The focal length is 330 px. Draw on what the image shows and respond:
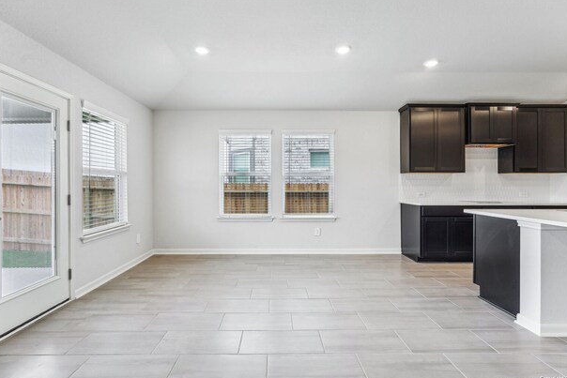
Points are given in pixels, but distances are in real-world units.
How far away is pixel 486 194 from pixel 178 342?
534cm

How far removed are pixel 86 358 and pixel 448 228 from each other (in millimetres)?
4751

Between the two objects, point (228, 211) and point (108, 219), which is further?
point (228, 211)

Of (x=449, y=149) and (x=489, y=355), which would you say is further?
(x=449, y=149)

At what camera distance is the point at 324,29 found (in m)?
3.34

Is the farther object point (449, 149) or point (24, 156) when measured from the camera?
point (449, 149)

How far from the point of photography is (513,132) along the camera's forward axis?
5.23m

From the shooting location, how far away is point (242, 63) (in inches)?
164

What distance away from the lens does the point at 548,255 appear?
2.60m

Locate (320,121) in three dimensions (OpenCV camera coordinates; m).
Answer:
(0.63, -1.15, 5.56)

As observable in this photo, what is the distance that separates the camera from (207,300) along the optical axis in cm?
334

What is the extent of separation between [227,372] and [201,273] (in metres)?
2.41

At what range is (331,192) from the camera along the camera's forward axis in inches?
220

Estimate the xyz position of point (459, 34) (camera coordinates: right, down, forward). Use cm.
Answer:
(186, -164, 347)

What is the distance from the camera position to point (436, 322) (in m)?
2.84

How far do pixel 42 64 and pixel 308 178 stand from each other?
151 inches

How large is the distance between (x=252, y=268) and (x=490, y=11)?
13.0 feet

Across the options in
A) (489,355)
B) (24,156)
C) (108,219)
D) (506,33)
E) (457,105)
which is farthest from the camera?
(457,105)

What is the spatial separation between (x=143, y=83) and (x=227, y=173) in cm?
191

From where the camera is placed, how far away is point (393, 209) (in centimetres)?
561

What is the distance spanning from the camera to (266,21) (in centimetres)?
319

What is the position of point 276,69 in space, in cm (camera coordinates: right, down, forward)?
(-10, -161, 438)

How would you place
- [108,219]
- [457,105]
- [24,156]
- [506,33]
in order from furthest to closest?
[457,105] → [108,219] → [506,33] → [24,156]
